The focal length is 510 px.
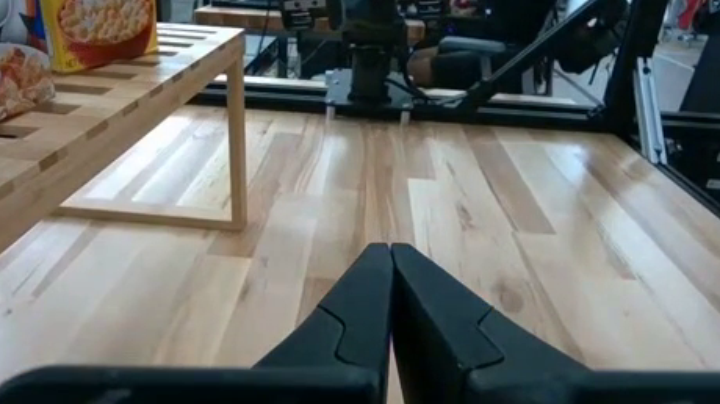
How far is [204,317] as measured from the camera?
34.5 cm

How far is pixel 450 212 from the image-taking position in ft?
1.657

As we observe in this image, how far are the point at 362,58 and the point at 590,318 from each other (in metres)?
0.476

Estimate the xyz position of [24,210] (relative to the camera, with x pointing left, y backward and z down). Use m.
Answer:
(0.100, -0.147, 0.003)

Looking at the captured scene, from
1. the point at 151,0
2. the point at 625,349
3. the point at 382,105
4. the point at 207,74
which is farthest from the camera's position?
the point at 382,105

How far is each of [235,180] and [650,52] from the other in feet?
2.016

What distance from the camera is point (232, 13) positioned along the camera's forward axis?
1.702 metres

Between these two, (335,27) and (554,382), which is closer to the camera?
(554,382)

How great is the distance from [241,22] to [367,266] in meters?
1.780

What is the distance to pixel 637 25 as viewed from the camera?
69.5 centimetres

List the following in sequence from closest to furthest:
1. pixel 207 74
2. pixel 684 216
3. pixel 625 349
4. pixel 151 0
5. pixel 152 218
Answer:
pixel 151 0 < pixel 207 74 < pixel 625 349 < pixel 152 218 < pixel 684 216

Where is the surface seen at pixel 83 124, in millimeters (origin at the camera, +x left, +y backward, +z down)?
(104, -186, -29)

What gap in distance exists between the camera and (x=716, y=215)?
21.18 inches

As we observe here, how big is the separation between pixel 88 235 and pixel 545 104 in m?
0.676

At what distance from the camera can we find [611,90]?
0.740 meters

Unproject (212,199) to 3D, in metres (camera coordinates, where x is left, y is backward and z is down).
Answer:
(0.145, -0.494, -0.003)

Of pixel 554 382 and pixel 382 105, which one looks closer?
pixel 554 382

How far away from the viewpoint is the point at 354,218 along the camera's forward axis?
479 mm

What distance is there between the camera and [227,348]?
322 millimetres

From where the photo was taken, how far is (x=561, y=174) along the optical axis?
0.606 m

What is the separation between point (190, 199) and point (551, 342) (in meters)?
0.341

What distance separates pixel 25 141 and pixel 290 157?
0.435m

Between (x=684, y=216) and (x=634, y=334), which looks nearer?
(x=634, y=334)
